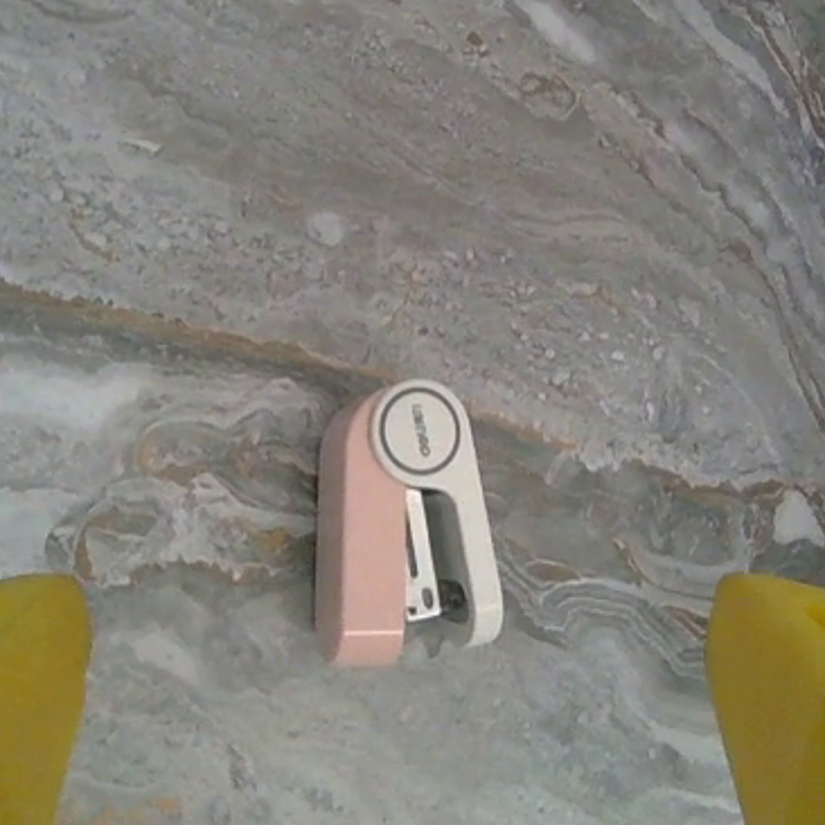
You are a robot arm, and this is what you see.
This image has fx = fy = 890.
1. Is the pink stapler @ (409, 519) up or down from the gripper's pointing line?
down
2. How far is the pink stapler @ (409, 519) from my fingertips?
5 inches
